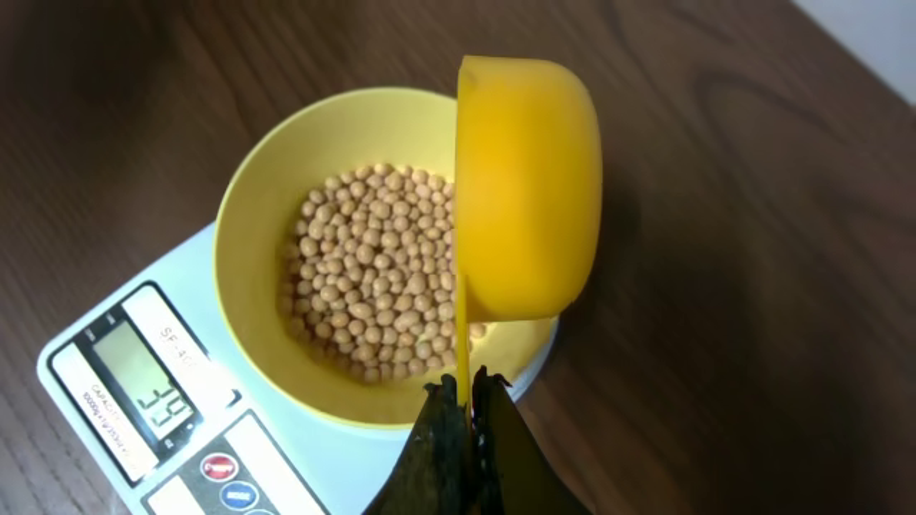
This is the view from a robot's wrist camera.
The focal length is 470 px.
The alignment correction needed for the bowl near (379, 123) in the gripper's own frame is 29 mm to the left and 43 mm up.
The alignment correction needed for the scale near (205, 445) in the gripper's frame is 105 mm to the left and 82 mm down.
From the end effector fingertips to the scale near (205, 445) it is 150 mm.
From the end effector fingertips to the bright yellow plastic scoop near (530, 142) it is 60 mm.
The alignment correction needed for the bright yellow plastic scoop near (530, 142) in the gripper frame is 16 mm to the right and 53 mm up.
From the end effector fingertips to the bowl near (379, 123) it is 126 mm.
